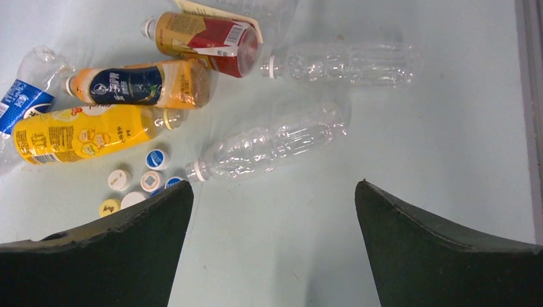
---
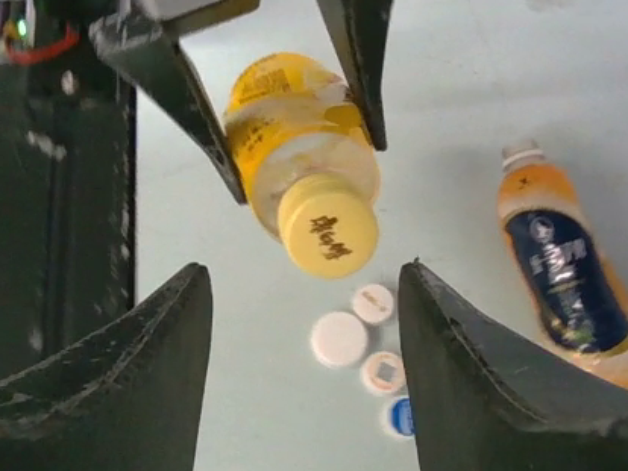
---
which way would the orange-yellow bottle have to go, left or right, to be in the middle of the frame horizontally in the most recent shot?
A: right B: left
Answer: B: left
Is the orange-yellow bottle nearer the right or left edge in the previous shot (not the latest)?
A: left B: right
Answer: A: left
